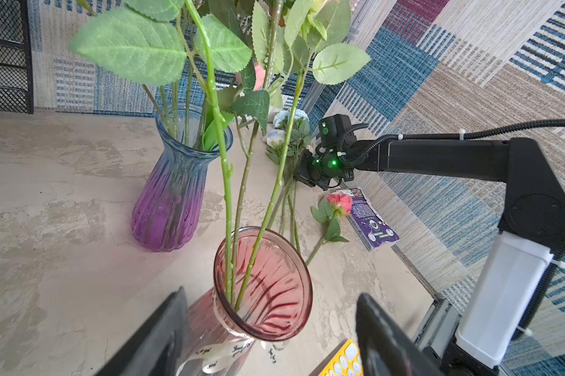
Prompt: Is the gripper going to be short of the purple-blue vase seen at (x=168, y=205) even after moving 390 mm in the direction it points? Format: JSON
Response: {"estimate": false}

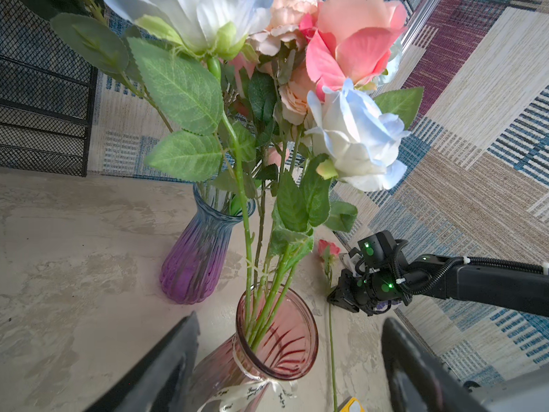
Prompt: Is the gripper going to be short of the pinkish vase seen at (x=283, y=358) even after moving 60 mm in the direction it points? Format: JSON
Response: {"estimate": true}

